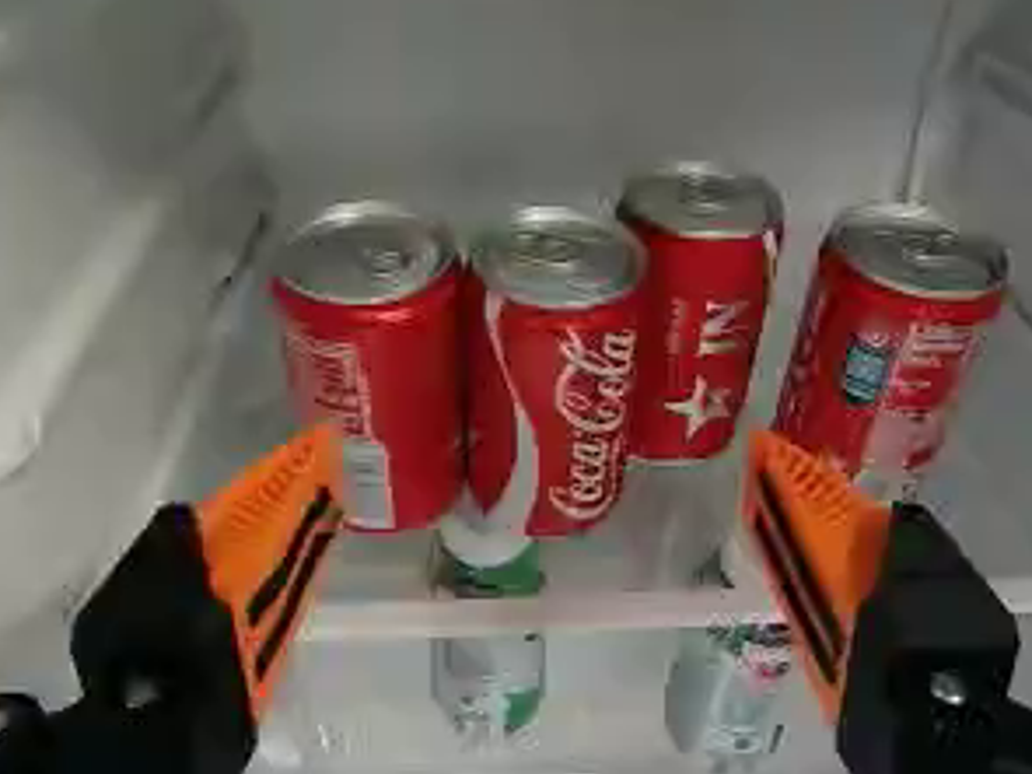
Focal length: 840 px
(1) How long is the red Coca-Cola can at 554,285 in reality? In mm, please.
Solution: 113 mm, roughly.
